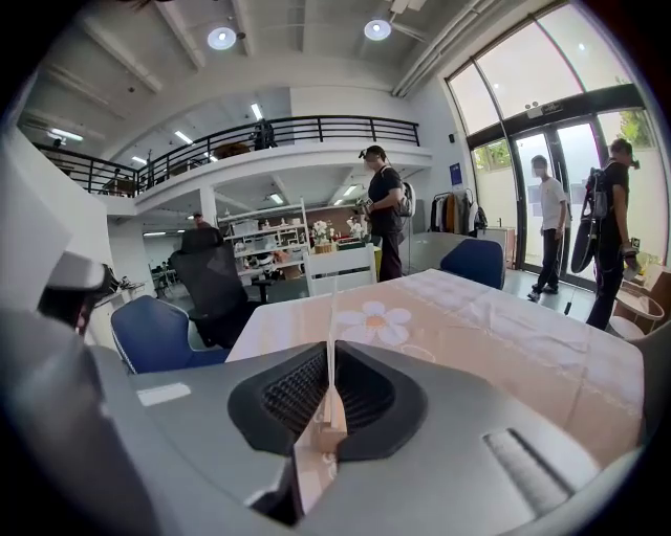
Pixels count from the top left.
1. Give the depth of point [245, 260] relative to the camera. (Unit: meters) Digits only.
3.40
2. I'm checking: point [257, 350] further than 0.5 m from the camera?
Nope.
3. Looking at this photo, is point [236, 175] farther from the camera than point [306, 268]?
Yep.
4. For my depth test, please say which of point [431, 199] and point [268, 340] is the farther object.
point [431, 199]
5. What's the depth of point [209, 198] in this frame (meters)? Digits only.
2.68
